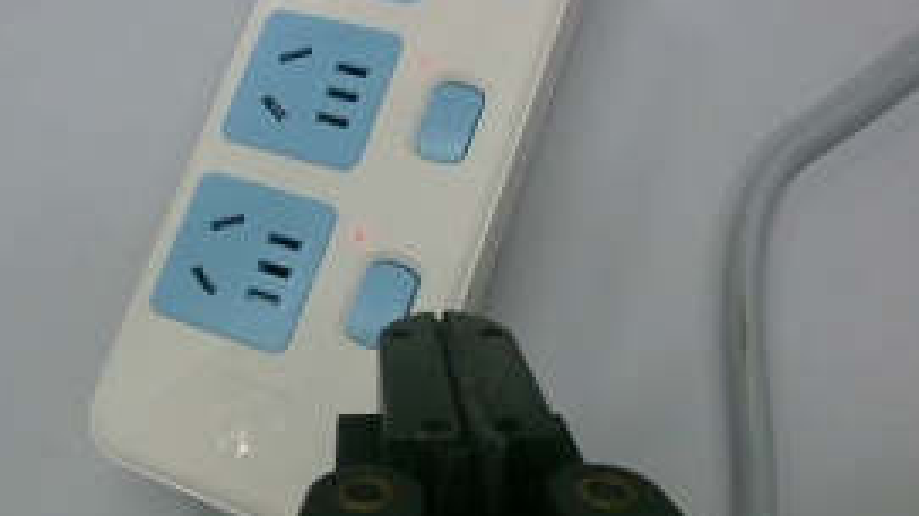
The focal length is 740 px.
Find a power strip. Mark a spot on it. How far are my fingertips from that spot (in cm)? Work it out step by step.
Where the fingertips would meet: pixel (446, 365), depth ≈ 11.2 cm
Power strip: pixel (334, 232), depth ≈ 15.7 cm
Ahead = object depth - fingertip depth = 15.7 - 11.2 = 4.5 cm
Right of the fingertips ≈ -2.0 cm
Down from the fingertips ≈ -2.6 cm
Total distance = sqrt(ahead^2 + right^2 + down^2) = sqrt(4.5^2 + (-2.0)^2 + (-2.6)^2) = 5.6 cm
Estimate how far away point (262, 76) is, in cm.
16.8
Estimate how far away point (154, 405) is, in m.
0.16
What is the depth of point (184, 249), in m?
0.16
